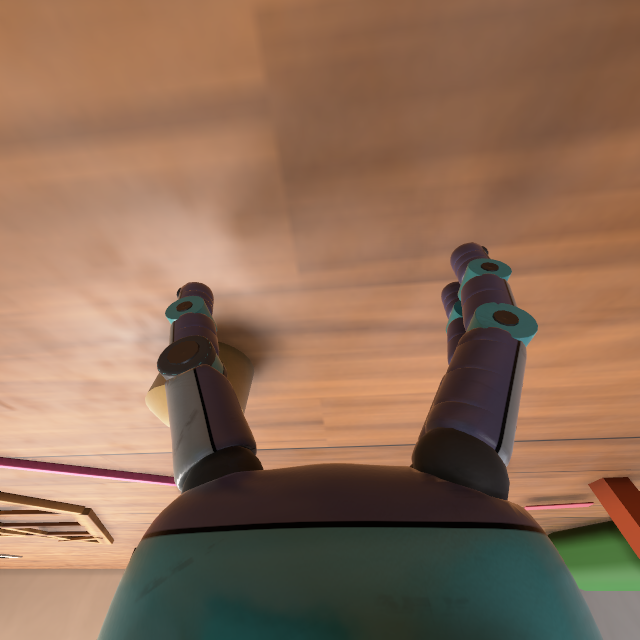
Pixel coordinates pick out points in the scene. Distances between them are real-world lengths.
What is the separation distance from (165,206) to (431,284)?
157 millimetres

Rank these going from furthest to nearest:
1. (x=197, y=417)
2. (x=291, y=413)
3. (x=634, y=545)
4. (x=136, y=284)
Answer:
(x=634, y=545) > (x=291, y=413) > (x=136, y=284) > (x=197, y=417)

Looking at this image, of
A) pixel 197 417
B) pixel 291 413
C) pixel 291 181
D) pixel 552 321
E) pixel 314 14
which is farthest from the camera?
pixel 291 413

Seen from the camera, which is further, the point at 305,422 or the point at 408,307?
the point at 305,422

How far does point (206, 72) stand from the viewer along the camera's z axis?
9.3cm

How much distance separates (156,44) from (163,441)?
1.241 feet

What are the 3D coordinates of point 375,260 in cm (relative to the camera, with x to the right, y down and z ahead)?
(3.3, -3.5, 14.5)

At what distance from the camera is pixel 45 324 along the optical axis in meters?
0.181

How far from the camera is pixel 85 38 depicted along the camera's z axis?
0.087m

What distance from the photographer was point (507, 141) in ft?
0.350

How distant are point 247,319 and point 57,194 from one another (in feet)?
0.372

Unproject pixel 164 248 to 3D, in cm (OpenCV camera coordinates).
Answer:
(-8.9, -4.1, 14.0)

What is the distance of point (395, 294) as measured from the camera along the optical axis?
6.37 inches

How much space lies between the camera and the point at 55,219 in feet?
0.425

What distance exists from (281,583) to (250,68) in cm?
14.1

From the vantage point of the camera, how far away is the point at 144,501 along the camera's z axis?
540 mm

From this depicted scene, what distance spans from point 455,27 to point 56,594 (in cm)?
399.0

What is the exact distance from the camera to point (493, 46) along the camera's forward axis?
0.289 ft

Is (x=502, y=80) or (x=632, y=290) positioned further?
(x=632, y=290)

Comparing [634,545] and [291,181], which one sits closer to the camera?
[291,181]

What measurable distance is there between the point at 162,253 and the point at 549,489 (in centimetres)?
72.1

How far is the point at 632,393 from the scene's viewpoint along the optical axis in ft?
0.793

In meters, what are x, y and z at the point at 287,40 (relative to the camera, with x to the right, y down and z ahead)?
(-0.012, -0.099, 0.087)
